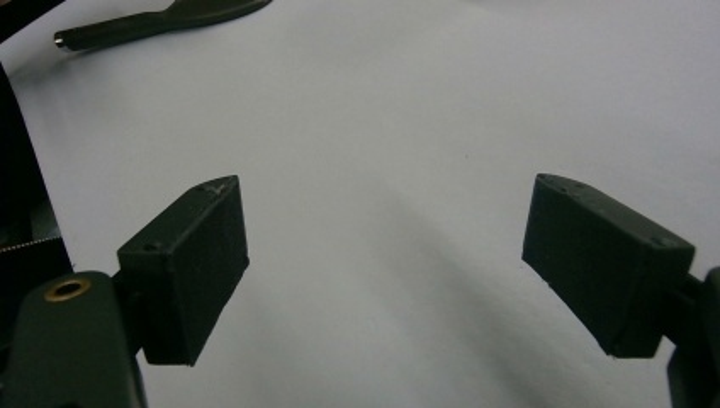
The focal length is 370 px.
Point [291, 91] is zero centimetres above the tabletop.
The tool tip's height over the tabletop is five centimetres.
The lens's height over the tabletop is fourteen centimetres.
